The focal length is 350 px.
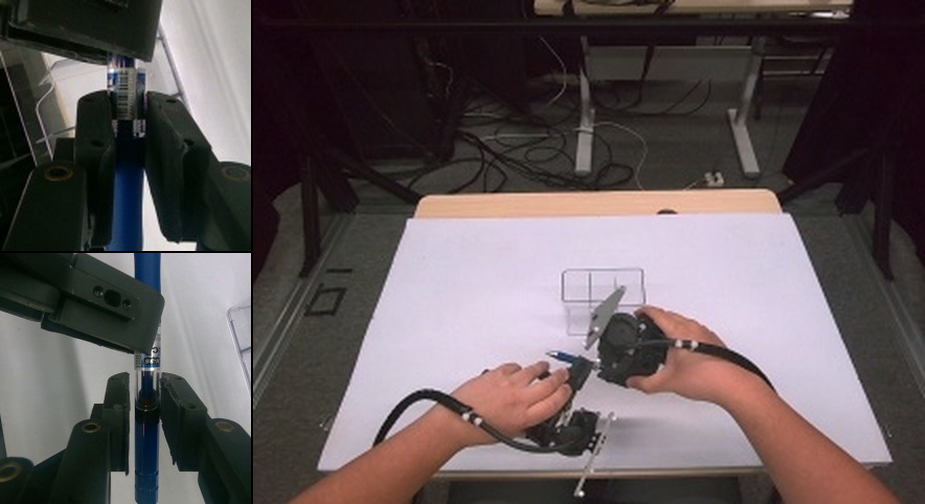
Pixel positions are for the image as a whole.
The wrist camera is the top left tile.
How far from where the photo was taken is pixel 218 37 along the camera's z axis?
0.205 metres

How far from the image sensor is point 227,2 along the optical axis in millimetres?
191

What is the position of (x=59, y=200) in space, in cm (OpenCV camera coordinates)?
(-1.2, 1.4, 6.5)

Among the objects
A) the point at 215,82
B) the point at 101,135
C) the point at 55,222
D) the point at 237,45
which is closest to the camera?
the point at 55,222

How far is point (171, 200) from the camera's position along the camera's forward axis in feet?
0.276

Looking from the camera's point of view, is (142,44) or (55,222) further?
(142,44)

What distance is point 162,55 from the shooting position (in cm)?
24.7

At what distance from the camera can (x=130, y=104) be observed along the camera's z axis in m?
0.096

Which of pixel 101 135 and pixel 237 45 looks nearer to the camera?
pixel 101 135

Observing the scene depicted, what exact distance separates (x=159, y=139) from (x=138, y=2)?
0.120 ft

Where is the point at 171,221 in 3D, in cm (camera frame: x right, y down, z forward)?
(1.1, 2.3, 8.4)

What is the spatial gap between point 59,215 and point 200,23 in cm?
18.0

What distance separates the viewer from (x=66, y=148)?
0.090 metres

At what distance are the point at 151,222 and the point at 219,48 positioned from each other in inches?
9.02

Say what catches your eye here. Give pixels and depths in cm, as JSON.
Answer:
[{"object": "pen", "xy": [128, 191], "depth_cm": 10.2}]

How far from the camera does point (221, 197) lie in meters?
0.069

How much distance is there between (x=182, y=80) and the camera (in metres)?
0.246

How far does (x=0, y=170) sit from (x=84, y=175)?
88.0 cm
